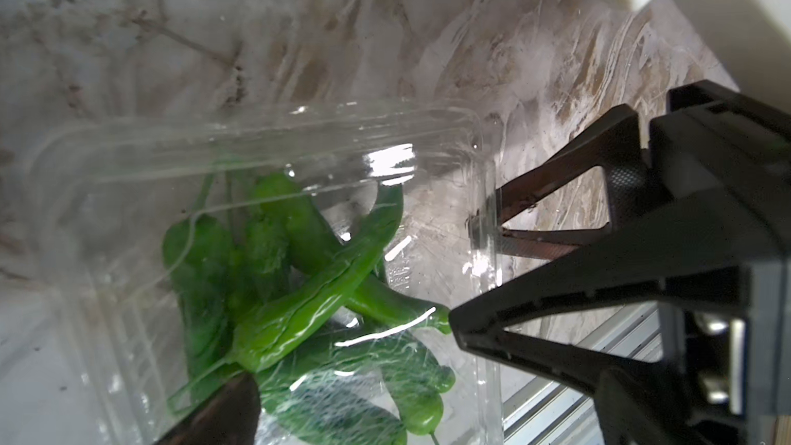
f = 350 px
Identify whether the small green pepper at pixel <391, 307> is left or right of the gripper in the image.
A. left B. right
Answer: A
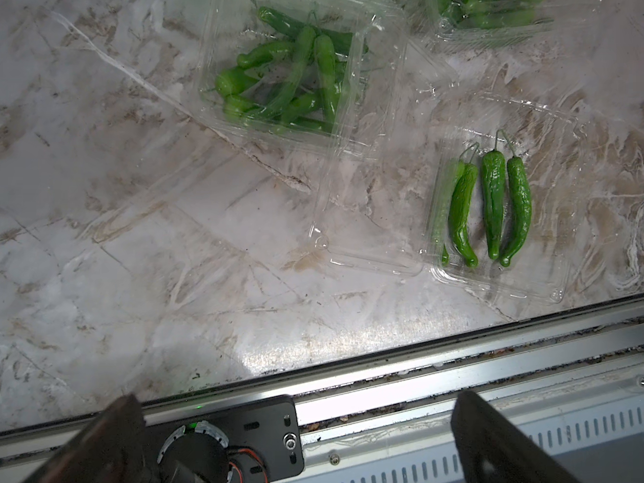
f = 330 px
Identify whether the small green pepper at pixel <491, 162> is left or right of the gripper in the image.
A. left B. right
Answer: B
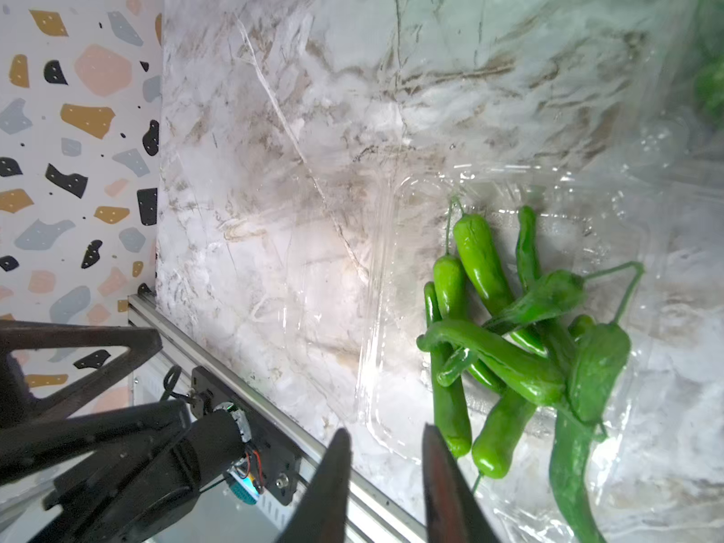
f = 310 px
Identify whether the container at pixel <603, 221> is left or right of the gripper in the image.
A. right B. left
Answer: A
